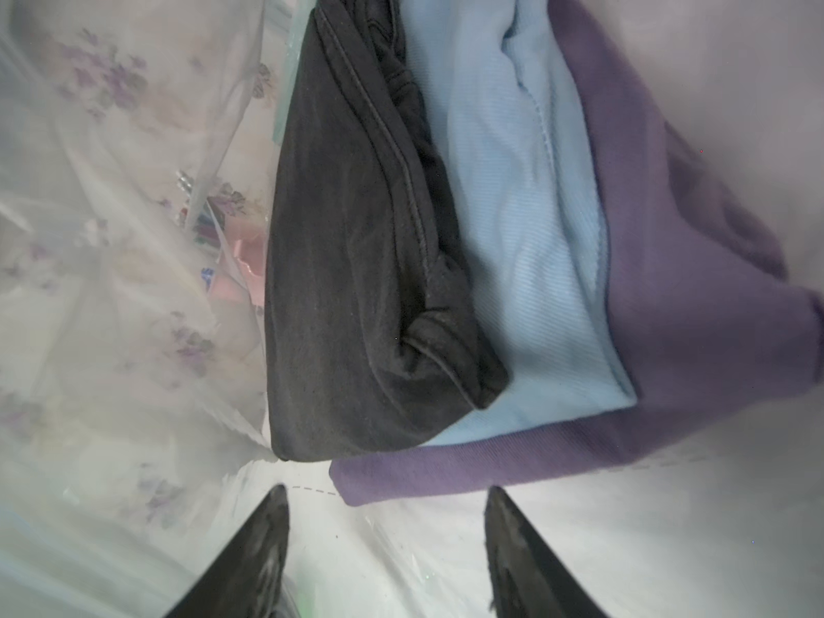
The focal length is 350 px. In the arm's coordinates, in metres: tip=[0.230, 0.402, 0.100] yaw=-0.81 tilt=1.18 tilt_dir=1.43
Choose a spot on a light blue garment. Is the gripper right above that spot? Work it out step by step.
Light blue garment: at (484, 54)
Where the gripper would land: (567, 486)
Gap right in the image ≈ 0.029 m (as if seen from straight overhead; perspective puts the point's pixel left of the landing spot)
Gap up in the image ≈ 0.153 m
Image right, in the arm's axes = (cos(yaw), sin(yaw)) = (cos(-0.81), sin(-0.81)) = (0.689, -0.724)
Image up, in the arm's axes = (-sin(yaw), cos(yaw)) = (0.724, 0.689)
Move = gap right · image right + gap up · image up = 0.029 · (0.689, -0.724) + 0.153 · (0.724, 0.689) = (0.131, 0.084) m
Goal = tip + move = (0.230, 0.402) + (0.131, 0.084) = (0.361, 0.486) m
Length of the move = √(0.131² + 0.084²) = 0.156 m
Lined up (within 0.02 m)? 0.156 ≥ 0.02, so no
